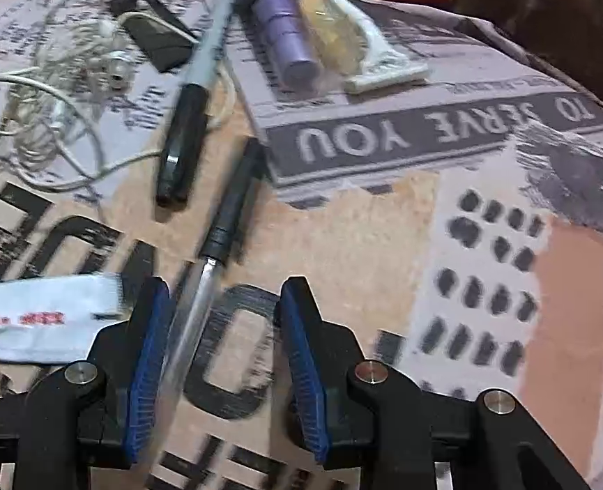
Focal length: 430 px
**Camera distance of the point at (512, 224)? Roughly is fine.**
0.15 m

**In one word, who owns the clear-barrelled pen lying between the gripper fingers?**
Unknown.

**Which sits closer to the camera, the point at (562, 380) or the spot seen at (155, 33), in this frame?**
the point at (562, 380)

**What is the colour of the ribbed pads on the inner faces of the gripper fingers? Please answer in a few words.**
Blue.

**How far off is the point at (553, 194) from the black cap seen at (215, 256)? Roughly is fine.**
0.14 m

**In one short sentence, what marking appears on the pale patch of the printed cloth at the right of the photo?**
The pale patch bears rows of dark, oval-shaped spots.

